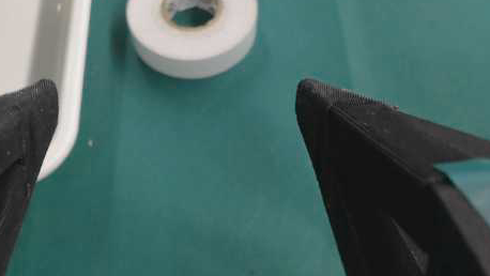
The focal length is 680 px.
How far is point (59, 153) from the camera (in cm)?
31.9
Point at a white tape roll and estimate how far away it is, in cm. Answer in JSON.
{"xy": [203, 50], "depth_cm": 37.7}
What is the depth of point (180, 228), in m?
0.337
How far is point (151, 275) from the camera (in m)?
0.324
